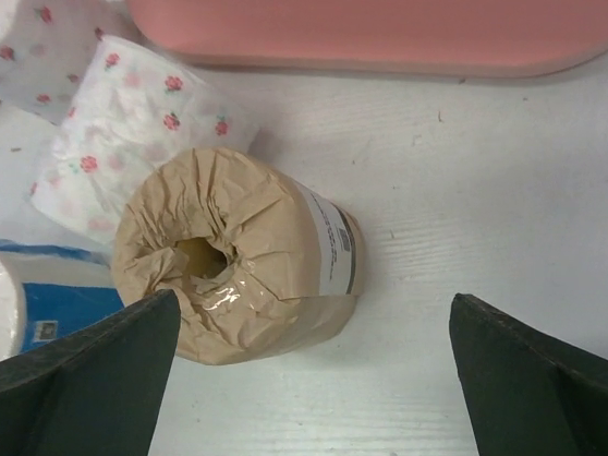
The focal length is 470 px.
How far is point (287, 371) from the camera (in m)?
0.33
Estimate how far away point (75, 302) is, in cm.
31.8
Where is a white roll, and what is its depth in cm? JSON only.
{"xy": [147, 111], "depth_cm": 26.8}
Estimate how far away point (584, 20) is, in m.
0.27
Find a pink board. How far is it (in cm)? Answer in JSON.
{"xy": [477, 28], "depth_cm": 29.1}
